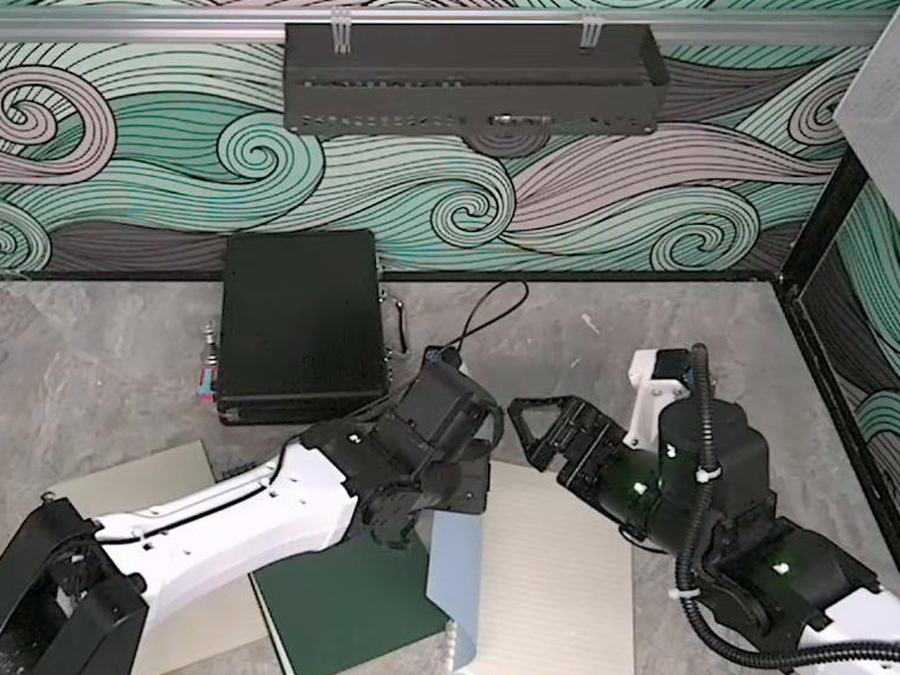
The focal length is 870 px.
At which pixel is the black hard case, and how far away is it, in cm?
(297, 309), 118.1 cm
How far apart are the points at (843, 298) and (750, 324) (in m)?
0.126
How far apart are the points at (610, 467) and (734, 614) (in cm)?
16.1
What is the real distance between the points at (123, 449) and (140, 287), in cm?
27.6
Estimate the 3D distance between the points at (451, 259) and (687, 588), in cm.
74.4
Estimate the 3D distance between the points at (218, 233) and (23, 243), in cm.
28.1
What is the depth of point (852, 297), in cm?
115.0
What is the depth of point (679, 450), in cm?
57.4
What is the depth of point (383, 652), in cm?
88.8
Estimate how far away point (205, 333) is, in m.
1.103
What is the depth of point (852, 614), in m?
0.526
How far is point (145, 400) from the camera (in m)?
1.106
